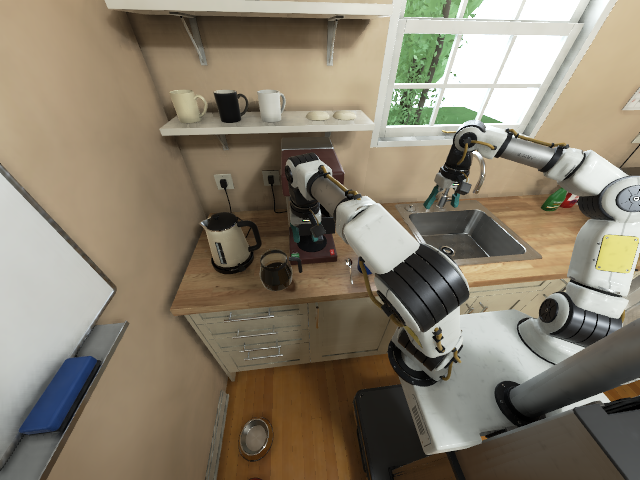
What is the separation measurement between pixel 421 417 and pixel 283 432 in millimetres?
1153

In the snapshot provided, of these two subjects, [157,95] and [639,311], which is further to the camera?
[639,311]

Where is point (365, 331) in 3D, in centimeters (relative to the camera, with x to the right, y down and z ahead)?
(24.7, 49.7, 125.0)

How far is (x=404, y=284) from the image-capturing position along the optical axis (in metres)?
0.256

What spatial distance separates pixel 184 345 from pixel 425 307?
108.1 cm

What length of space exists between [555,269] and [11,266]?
169.6cm

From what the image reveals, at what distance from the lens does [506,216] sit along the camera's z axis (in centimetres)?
131.3

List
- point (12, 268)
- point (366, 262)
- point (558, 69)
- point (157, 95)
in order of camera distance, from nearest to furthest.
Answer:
1. point (366, 262)
2. point (12, 268)
3. point (157, 95)
4. point (558, 69)

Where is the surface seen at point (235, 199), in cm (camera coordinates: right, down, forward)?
(-46.5, -22.3, 126.7)

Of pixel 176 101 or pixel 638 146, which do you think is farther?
pixel 638 146

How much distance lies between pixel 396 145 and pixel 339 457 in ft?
5.438

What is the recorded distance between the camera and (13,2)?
445mm

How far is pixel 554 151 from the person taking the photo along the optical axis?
494mm

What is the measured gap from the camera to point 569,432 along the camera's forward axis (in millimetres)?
312

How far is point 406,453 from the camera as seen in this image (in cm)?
105.3

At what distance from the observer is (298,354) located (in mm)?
1345

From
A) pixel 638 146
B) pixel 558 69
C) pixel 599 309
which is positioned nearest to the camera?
pixel 599 309

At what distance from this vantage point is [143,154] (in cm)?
80.3

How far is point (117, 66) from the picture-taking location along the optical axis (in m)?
0.708

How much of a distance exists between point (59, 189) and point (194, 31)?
70.2 centimetres

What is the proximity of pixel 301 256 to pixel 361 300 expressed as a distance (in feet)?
1.108

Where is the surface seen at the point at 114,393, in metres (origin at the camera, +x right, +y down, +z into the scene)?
(-0.548, 0.409, 0.614)

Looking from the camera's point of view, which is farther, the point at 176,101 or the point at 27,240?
the point at 176,101
